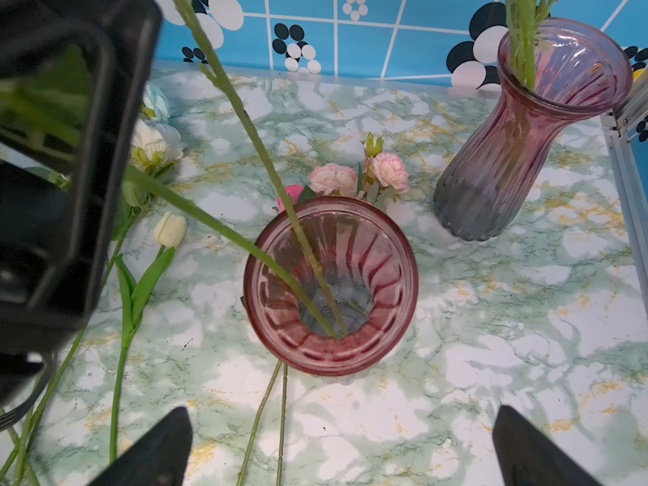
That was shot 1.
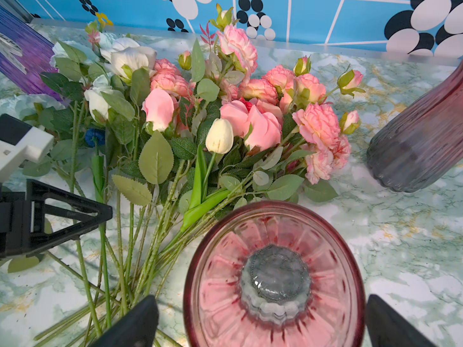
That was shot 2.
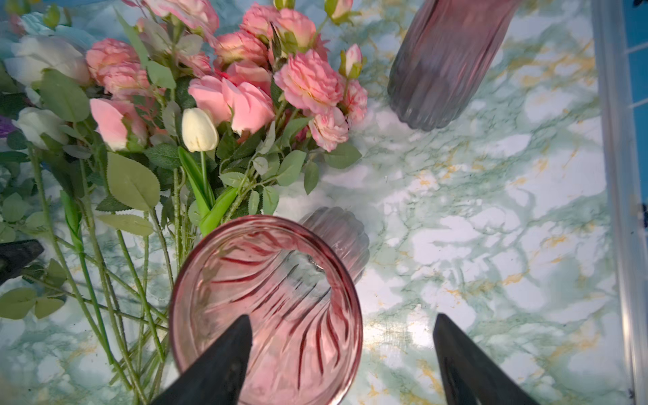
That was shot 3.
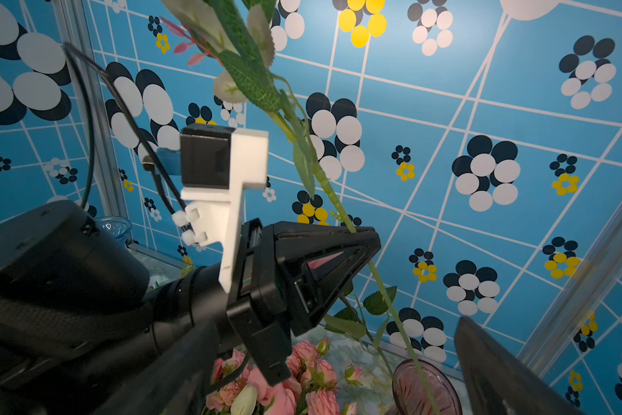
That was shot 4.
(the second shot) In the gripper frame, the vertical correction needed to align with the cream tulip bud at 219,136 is 1.7 cm up.
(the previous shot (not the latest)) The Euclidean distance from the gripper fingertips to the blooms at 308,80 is 21.0 cm.
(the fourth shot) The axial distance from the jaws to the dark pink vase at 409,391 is 14.6 cm.
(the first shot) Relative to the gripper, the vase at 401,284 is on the right.
